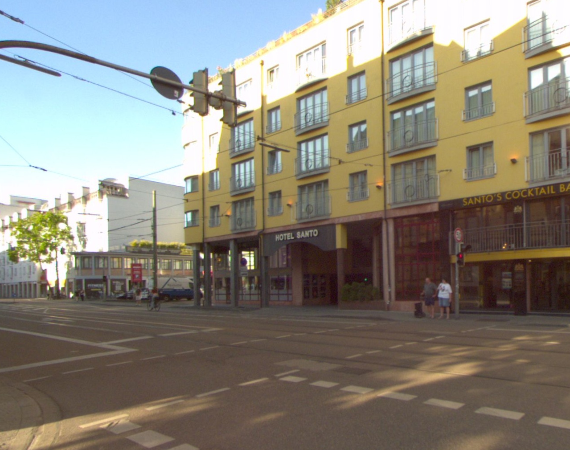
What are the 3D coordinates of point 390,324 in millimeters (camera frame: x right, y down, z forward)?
(4249, 3953, 15553)

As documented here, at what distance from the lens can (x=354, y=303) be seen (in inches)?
865

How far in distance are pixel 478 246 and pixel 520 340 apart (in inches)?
306

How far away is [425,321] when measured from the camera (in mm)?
16126

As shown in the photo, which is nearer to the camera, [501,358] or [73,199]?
[501,358]

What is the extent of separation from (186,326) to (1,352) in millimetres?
5938

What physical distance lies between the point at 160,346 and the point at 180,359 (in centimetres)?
234

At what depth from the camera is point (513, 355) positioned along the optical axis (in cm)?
781

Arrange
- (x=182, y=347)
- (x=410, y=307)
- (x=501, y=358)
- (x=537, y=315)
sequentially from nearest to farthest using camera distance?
(x=501, y=358) < (x=182, y=347) < (x=537, y=315) < (x=410, y=307)

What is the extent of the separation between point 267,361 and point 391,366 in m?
2.84

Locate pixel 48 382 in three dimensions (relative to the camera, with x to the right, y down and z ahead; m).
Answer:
(-4.29, 3.05, 8.73)

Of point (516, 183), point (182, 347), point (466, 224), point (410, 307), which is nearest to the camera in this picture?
point (182, 347)

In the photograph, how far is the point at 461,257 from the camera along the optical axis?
607 inches

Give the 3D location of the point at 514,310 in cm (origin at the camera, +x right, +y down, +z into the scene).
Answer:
(1061, 382, 1655)

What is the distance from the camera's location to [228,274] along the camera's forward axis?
1441 inches

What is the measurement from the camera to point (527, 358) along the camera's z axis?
725 centimetres

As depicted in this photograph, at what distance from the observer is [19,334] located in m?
17.7

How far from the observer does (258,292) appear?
109ft

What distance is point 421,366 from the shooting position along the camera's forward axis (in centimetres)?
718

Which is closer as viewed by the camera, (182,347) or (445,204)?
(182,347)

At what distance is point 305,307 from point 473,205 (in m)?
14.4

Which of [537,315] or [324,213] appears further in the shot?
[324,213]

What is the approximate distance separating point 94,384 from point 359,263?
23.9 metres
